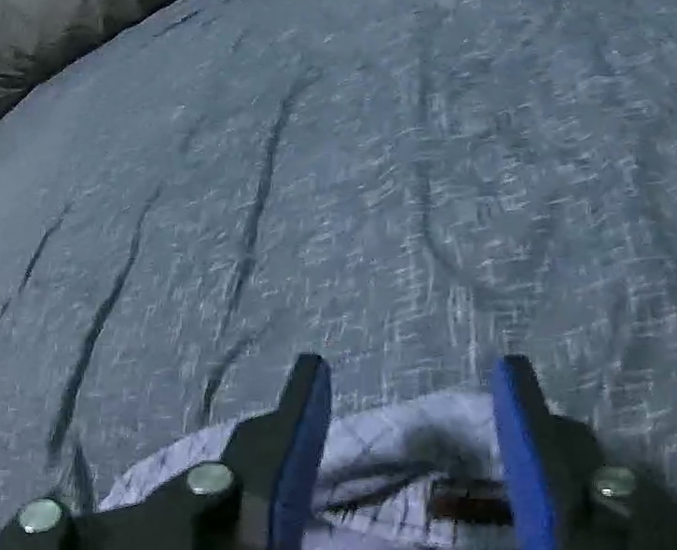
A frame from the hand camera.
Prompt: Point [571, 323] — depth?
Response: approximately 0.196 m

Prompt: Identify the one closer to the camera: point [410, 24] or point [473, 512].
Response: point [473, 512]

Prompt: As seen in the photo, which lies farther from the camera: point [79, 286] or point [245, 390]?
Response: point [79, 286]

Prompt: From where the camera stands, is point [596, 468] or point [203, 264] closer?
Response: point [596, 468]

